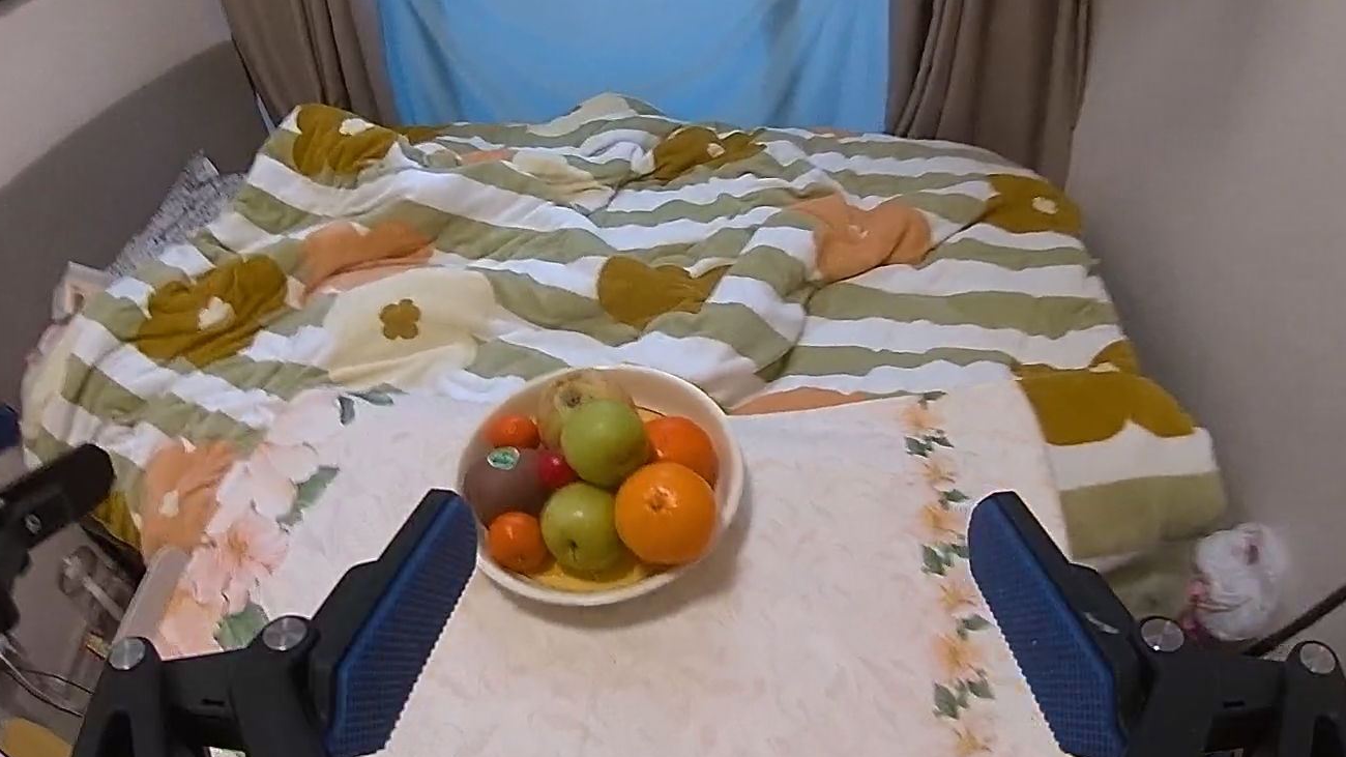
To grasp the large orange at pixel (662,507), the gripper must open about 59 mm.
The 3D distance between the large orange at pixel (662,507) and the apple at pixel (575,522) comes to 57 mm.
In the depth comparison of the apple at pixel (575,522) and the bowl, the closer one is the apple.
